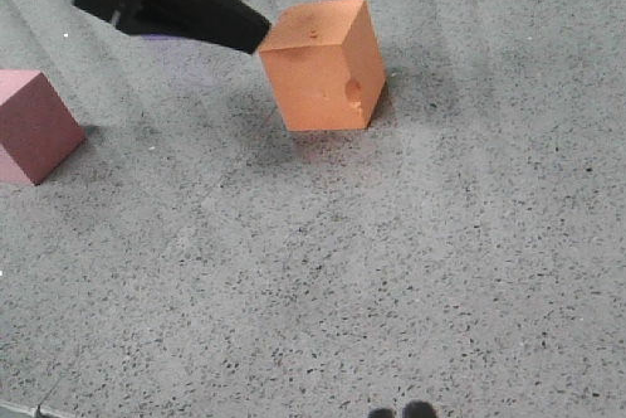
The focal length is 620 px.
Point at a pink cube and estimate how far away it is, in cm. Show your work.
Pixel: (40, 131)
Endpoints: (42, 74), (42, 179)
Apparent size = 179 - 74 = 105 px
Real size ≈ 7.5 cm
Depth = focal length * real size / apparent size = 620 * 7.5 / 105 = 44.3 cm
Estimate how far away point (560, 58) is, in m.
0.43
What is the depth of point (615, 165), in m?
0.35
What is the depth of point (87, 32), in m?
0.65
